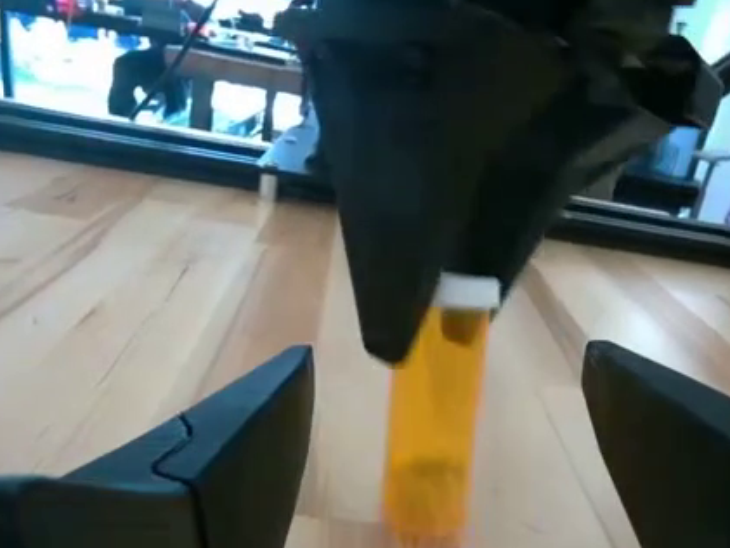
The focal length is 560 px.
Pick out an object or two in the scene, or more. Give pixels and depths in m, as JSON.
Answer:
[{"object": "bottle", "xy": [437, 422], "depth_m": 0.138}]

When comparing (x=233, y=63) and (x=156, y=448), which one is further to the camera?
(x=233, y=63)

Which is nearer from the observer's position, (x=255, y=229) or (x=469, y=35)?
(x=469, y=35)

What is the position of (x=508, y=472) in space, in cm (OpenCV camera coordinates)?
(4.5, 6.2, 17.2)

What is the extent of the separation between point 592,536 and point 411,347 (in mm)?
80

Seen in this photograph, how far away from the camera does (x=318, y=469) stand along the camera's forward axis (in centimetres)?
16.2

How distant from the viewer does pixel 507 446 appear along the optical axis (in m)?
0.184

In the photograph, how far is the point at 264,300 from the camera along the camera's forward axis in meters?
0.256

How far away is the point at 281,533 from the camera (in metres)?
0.088

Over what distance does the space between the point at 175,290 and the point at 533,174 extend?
169 mm

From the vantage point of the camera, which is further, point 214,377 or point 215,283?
point 215,283

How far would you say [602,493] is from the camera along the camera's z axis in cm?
17.0

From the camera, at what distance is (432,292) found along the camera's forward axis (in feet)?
0.413

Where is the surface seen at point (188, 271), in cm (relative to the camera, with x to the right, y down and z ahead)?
(-8.3, -0.1, 27.0)

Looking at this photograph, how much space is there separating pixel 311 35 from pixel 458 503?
0.120 meters

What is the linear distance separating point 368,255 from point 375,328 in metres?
0.017

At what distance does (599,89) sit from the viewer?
14.0cm

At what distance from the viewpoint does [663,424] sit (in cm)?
7.7
